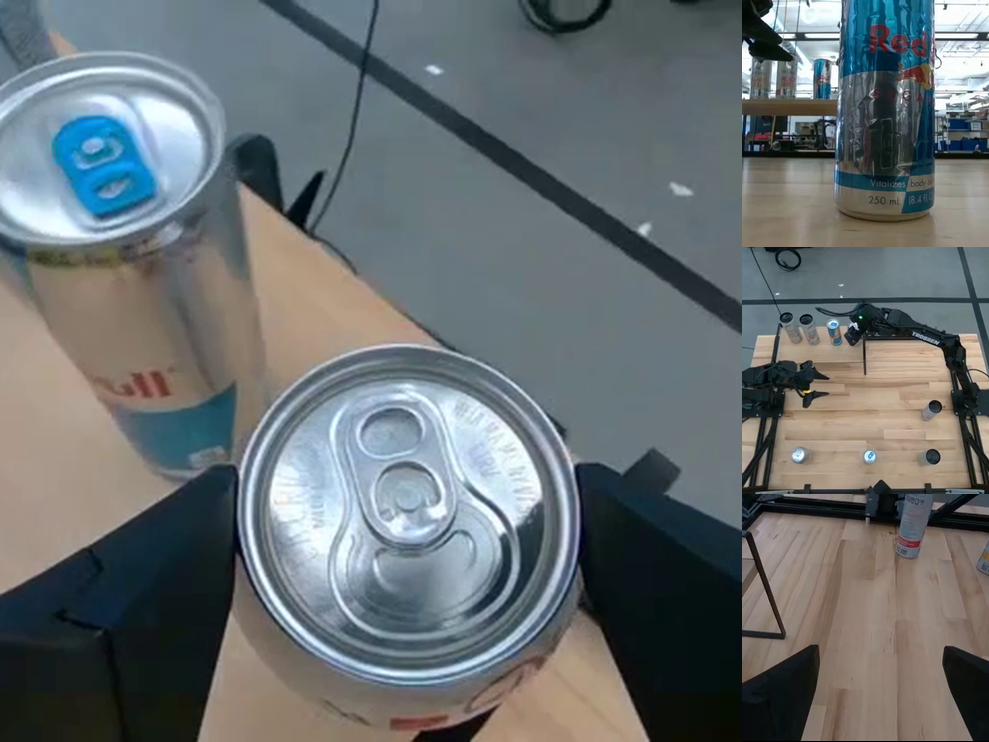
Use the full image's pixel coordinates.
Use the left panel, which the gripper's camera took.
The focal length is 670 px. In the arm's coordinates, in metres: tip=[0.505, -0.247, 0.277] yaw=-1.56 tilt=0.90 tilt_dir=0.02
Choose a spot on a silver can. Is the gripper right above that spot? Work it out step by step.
Silver can: at (408, 495)
Spot straight below the gripper: (413, 488)
Gap right in the image ≈ -0.001 m
Gap up in the image ≈ -0.003 m
Image right, in the arm's axes = (cos(yaw), sin(yaw)) = (cos(-1.56), sin(-1.56)) = (0.011, -1.000)
Image up, in the arm's axes = (-sin(yaw), cos(yaw)) = (1.000, 0.011)
Move = gap right × image right + gap up × image up = -0.001 × (0.011, -1.000) + (-0.003) × (1.000, 0.011) = (-0.003, 0.001) m
Goal = tip + move = (0.505, -0.247) + (-0.003, 0.001) = (0.502, -0.246) m
Length of the move = √((-0.003)² + 0.001²) = 0.003 m
Lined up (within 0.02 m)? 0.003 < 0.02, so yes
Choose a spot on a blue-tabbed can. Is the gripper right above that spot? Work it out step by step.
Blue-tabbed can: at (104, 173)
Spot straight below the gripper: (413, 488)
Gap right in the image ≈ -0.058 m
Gap up in the image ≈ 0.060 m
Image right, in the arm's axes = (cos(yaw), sin(yaw)) = (cos(-1.56), sin(-1.56)) = (0.011, -1.000)
Image up, in the arm's axes = (-sin(yaw), cos(yaw)) = (1.000, 0.011)
Move = gap right × image right + gap up × image up = -0.058 × (0.011, -1.000) + 0.060 × (1.000, 0.011) = (0.059, 0.059) m
Goal = tip + move = (0.505, -0.247) + (0.059, 0.059) = (0.564, -0.188) m
Length of the move = √(0.059² + 0.059²) = 0.083 m
Lined up (within 0.02 m)? 0.083 ≥ 0.02, so no
